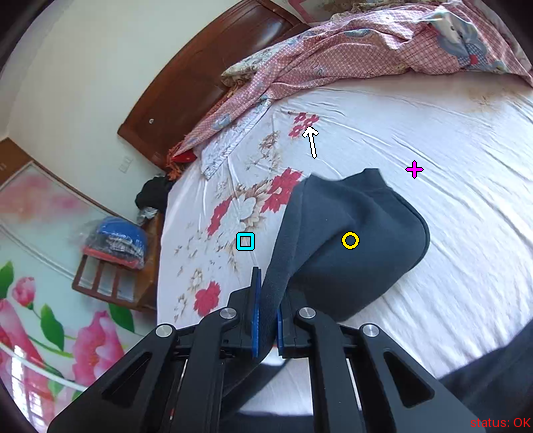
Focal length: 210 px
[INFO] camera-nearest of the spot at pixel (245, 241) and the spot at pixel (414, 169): spot at pixel (414, 169)
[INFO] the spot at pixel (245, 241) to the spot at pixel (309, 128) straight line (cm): 32.2
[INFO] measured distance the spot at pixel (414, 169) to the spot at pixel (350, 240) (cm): 20.5
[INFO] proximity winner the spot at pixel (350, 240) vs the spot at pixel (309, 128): spot at pixel (350, 240)
